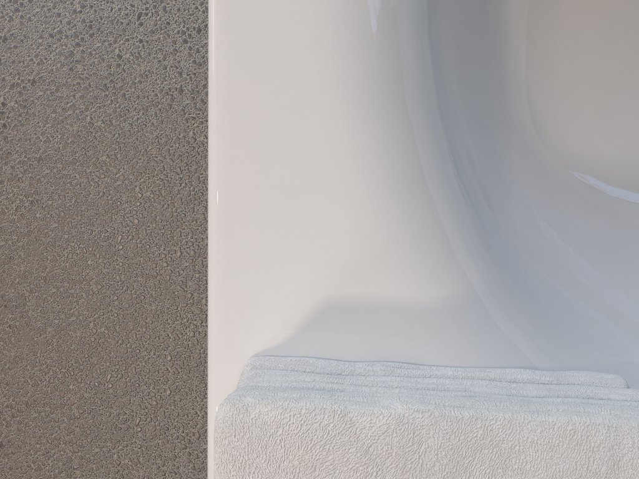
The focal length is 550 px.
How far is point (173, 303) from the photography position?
959 mm

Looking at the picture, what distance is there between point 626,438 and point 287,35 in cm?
37

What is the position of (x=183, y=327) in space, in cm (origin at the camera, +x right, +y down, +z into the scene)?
(-24, 16, 96)

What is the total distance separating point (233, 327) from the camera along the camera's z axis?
0.46 meters

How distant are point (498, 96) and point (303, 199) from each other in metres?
0.55

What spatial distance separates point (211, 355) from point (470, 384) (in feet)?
0.68

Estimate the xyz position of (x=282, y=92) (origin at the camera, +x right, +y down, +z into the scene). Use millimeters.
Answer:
(-31, -117, 456)

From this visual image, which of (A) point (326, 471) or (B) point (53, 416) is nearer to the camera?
(A) point (326, 471)

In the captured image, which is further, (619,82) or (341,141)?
(619,82)

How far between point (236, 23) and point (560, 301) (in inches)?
18.5

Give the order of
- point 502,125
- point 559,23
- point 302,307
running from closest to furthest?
point 302,307
point 502,125
point 559,23

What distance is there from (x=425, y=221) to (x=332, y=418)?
0.20 metres

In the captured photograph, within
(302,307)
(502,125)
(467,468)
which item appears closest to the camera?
(467,468)

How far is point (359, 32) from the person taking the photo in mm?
463

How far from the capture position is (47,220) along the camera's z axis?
96 centimetres

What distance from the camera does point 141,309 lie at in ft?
3.15

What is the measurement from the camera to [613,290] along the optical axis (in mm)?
740

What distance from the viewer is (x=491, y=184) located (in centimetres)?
77

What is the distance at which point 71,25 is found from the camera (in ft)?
3.16

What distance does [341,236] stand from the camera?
17.9 inches

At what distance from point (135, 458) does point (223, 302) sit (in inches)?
25.5

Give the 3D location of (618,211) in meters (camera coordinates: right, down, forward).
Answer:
(0.49, -0.04, 0.91)

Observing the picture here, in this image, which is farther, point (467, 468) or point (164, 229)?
point (164, 229)
